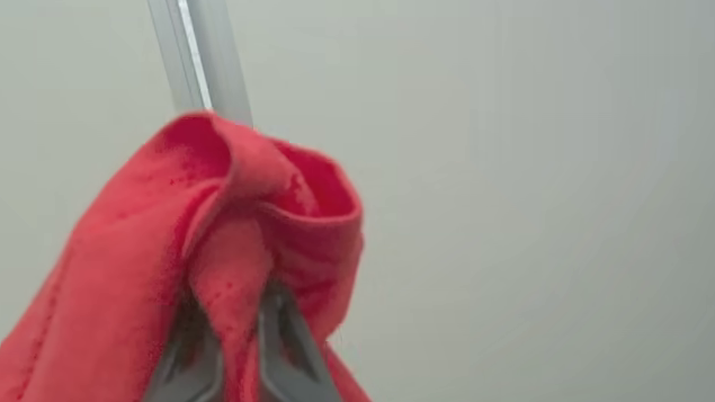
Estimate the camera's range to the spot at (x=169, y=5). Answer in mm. 537
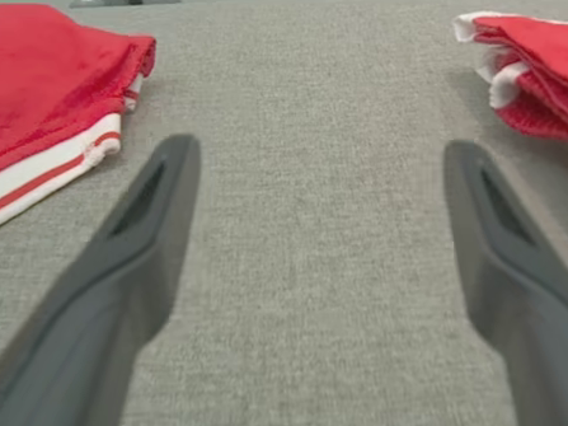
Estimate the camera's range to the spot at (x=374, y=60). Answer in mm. 282
